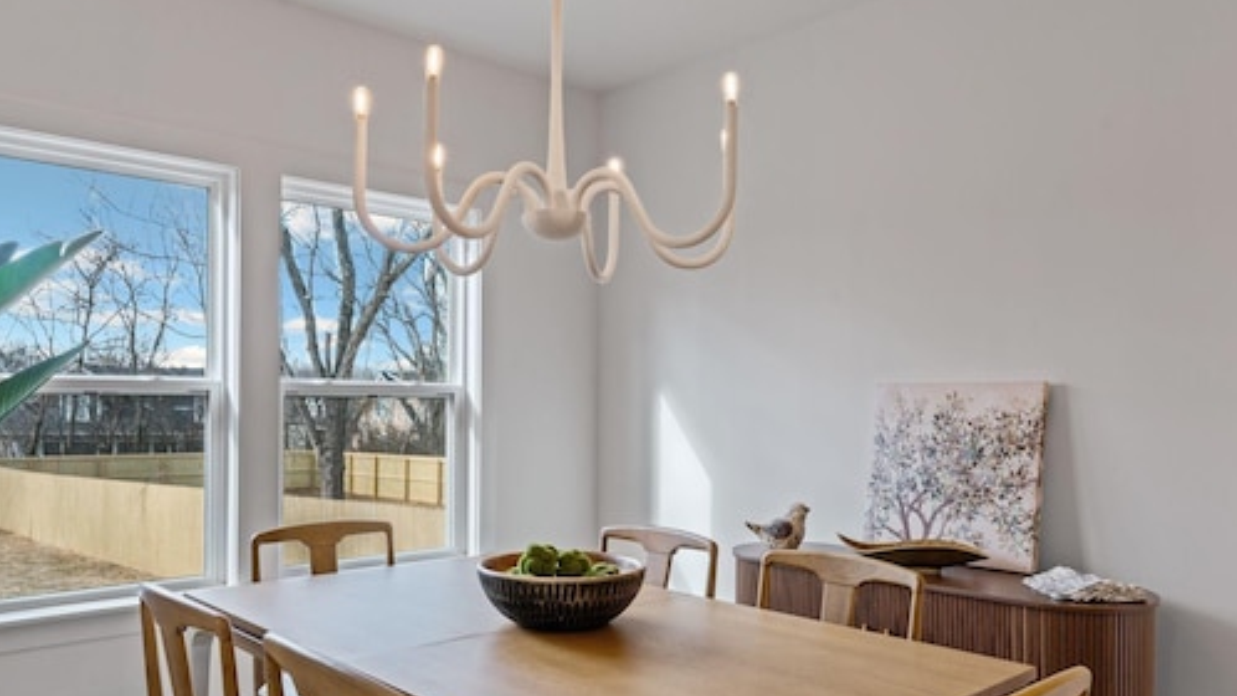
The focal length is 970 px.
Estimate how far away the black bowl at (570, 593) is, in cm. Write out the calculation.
Opposite edges: (478, 583), (644, 581)
True span ≈ 36.0 cm
Apparent span = √((644 - 478)² + (583 - 581)²) = 166 px
Distance = focal length · true span / apparent span = 970 · 36.0 / 166 = 210.4 cm
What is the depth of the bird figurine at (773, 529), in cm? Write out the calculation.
Opposite edges: (748, 530), (809, 508)
True span ≈ 22.7 cm
Apparent span = √((809 - 748)² + (530 - 508)²) = 65 px
Distance = focal length · true span / apparent span = 970 · 22.7 / 65 = 338.8 cm
